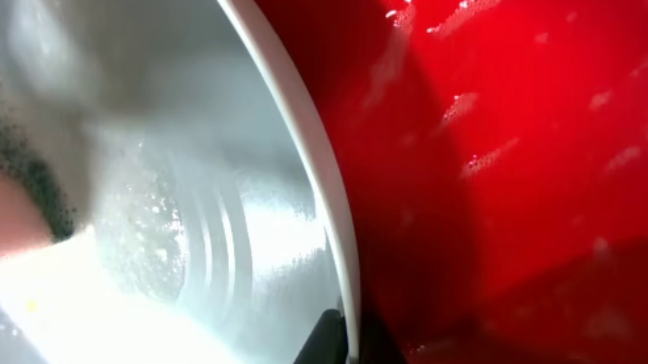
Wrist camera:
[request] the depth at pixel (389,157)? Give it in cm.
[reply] 7.9
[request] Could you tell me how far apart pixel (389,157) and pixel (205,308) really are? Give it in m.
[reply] 0.064
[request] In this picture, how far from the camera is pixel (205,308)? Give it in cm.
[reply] 11.1
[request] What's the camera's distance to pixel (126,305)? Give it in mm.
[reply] 126
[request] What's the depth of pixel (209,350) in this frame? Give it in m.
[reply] 0.115
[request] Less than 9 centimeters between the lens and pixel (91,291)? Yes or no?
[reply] No.
